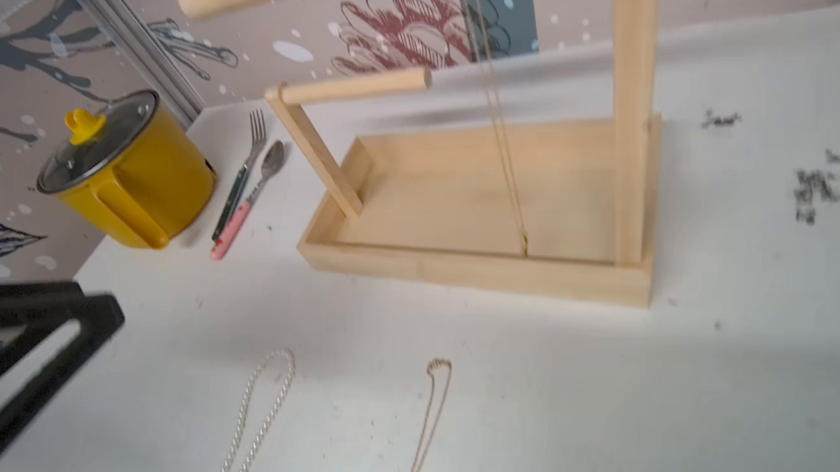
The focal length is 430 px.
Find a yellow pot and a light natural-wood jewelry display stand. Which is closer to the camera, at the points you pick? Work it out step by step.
Yellow pot: pixel (129, 174), depth ≈ 49.9 cm
Light natural-wood jewelry display stand: pixel (412, 217), depth ≈ 43.9 cm
Comparison: 43.9 < 49.9
Closer: light natural-wood jewelry display stand
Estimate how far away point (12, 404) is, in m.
0.160
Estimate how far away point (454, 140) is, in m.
0.440
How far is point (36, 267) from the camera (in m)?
0.633
